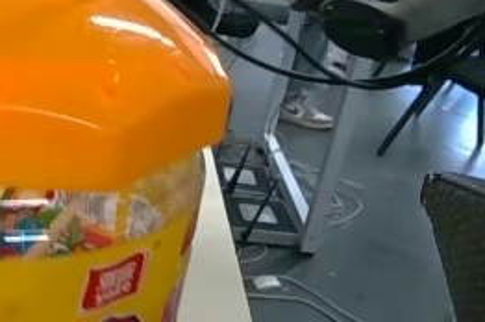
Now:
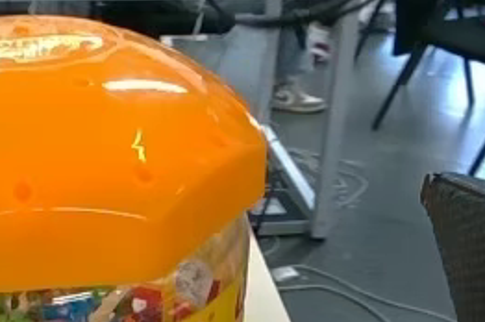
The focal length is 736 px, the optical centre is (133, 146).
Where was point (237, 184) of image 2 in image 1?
[198, 120]
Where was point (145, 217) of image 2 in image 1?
[104, 129]
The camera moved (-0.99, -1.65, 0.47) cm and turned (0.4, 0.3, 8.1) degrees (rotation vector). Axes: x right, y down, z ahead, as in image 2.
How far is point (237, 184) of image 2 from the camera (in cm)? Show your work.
In image 1: (198, 120)
Lens distortion: small
Corrected for the turn = (198, 120) rotated by (-0.4, -0.3, -8.1) degrees = (190, 117)
Parallax in y = 117 - 184 = -67 px
Pixels from centre = 117 - 146 = -29 px
Depth = (focal length * move down - pixels from centre * move ahead) / parallax = (736 * (-1.65) - (-29) * 0.47) / (-67) = (-1214.4 - (-13.63)) / (-67) = -1200.77 / (-67) = 17.9 cm
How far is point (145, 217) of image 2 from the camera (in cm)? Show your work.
In image 1: (104, 129)
Lens distortion: small
Corrected for the turn = (104, 129) rotated by (-0.4, -0.3, -8.1) degrees = (98, 139)
Parallax in y = 139 - 217 = -78 px
Pixels from centre = 139 - 146 = -7 px
Depth = (focal length * move down - pixels from centre * move ahead) / parallax = (736 * (-1.65) - (-7) * 0.47) / (-78) = (-1214.4 - (-3.29)) / (-78) = -1211.11 / (-78) = 15.5 cm
